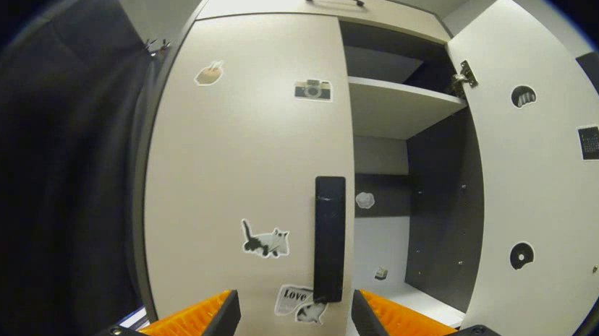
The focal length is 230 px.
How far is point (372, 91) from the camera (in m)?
0.325
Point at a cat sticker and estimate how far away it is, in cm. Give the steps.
Position in the image: (266, 244)
Endpoints: (244, 236), (288, 247)
Apparent size = sqrt((288 - 244)^2 + (247 - 236)^2) = 45 px
Physical size: about 4.9 cm
Distance = focal length * physical size / apparent size = 230 * 4.9 / 45 = 25.0 cm
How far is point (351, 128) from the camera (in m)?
0.262
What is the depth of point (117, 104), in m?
0.567
